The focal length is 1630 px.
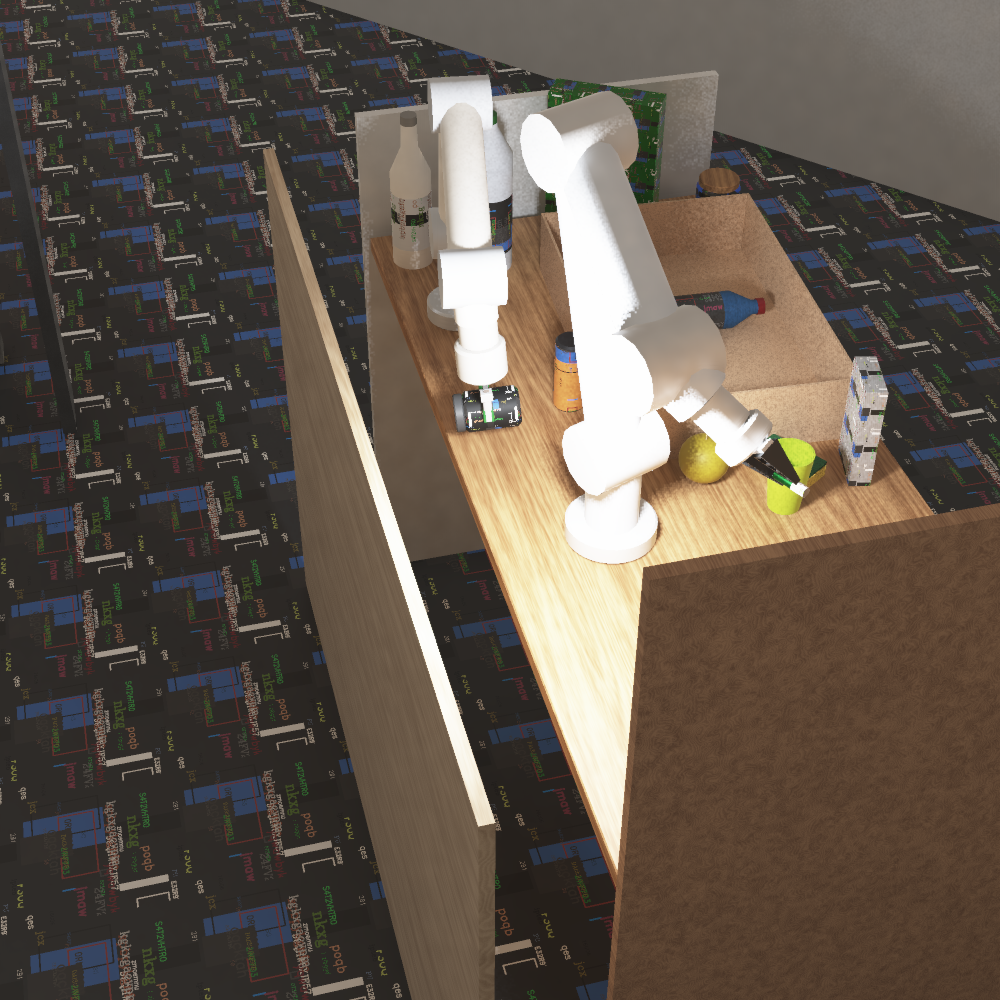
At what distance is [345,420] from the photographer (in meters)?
2.431

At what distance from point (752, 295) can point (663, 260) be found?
0.196 metres

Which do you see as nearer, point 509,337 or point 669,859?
point 669,859

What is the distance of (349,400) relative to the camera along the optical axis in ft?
7.954

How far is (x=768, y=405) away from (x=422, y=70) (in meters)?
3.427

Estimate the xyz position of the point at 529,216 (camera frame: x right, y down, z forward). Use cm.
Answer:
(5.9, -56.6, 326.0)

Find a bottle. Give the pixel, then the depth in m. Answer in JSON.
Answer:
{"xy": [410, 199], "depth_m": 2.989}

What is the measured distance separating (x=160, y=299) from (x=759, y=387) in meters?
2.307

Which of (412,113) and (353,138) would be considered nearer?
(412,113)

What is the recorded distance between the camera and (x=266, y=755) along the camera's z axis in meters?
3.329

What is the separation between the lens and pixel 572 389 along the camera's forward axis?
2.715 m

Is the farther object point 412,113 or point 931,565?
point 412,113

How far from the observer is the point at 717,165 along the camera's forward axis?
5.195 m

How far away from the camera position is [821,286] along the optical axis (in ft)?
15.303

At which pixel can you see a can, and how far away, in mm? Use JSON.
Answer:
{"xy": [566, 375], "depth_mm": 2698}

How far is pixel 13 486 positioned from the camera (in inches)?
156.40

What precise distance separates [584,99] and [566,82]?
0.873 meters

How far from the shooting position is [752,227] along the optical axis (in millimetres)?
3062

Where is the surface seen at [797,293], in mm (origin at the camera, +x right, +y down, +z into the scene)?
(522, -362, 2864)
